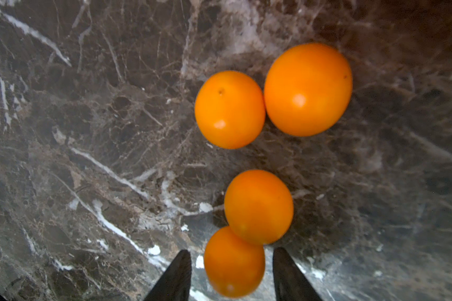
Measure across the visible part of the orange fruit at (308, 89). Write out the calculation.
Actual span ~ 3.1 cm
Edges: (264, 89), (351, 89)
Span in pixels = 351 - 264 = 87 px
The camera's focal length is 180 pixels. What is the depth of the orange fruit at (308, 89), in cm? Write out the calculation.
Depth = focal length * actual span / span in pixels = 180 * 3.1 / 87 = 6.4 cm
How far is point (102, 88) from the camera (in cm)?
12.7
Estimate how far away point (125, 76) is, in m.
0.12
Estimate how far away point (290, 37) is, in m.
0.09
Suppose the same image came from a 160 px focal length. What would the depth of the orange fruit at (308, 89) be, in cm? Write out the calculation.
Depth = focal length * actual span / span in pixels = 160 * 3.1 / 87 = 5.7 cm
